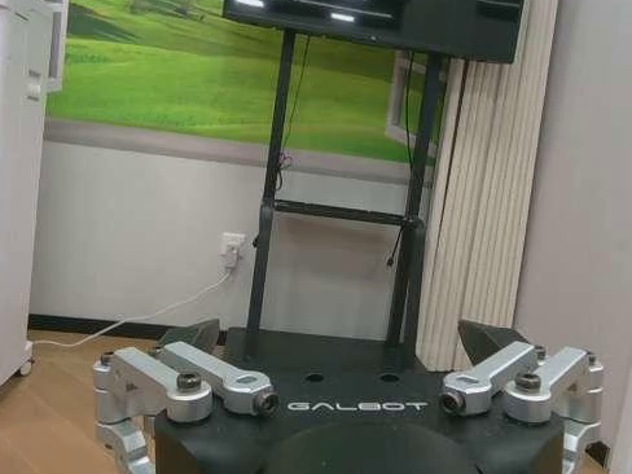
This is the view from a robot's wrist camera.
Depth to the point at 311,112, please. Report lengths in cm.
184.6 cm
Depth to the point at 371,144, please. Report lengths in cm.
189.7 cm
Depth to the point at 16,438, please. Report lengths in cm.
121.1 cm
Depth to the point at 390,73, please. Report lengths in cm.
185.8 cm
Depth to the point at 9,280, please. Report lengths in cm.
129.2 cm
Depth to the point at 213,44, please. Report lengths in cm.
175.4 cm
